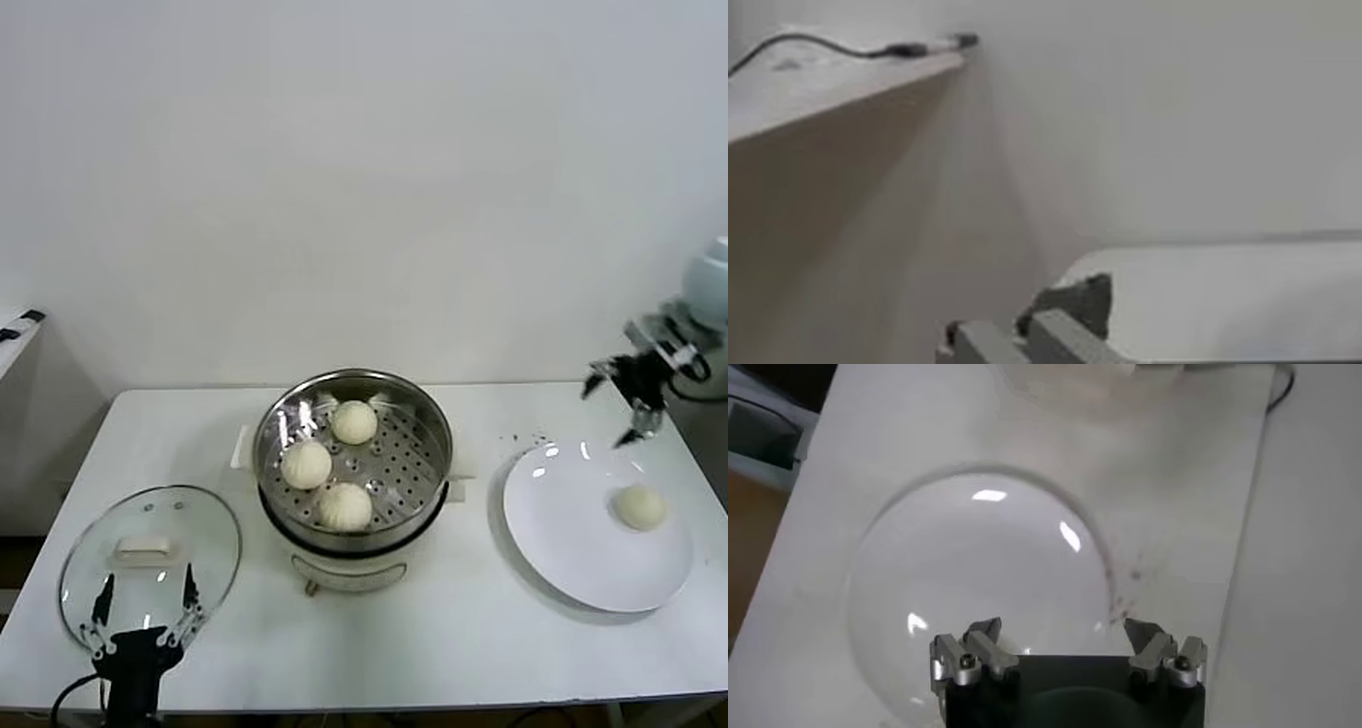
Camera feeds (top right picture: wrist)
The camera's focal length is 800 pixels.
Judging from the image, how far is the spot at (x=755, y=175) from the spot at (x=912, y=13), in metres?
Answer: 0.276 metres
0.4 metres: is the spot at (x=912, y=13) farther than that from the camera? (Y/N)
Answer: Y
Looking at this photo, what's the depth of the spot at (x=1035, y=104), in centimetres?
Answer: 79.4 centimetres
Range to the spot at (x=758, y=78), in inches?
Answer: 29.7 inches
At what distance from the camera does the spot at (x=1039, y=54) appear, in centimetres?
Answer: 77.4 centimetres
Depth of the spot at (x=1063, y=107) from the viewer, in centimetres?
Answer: 78.2 centimetres
